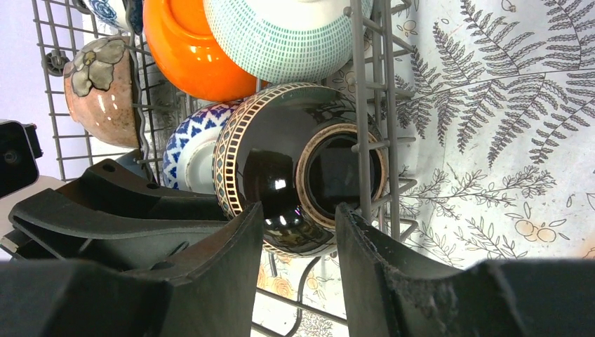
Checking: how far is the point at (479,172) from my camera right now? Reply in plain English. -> The z-distance from the camera to the point at (479,172) is 19 centimetres.
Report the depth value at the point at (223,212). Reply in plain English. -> The point at (223,212) is at a depth of 19 centimetres.
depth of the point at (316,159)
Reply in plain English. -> The point at (316,159) has a depth from the camera of 15 centimetres.
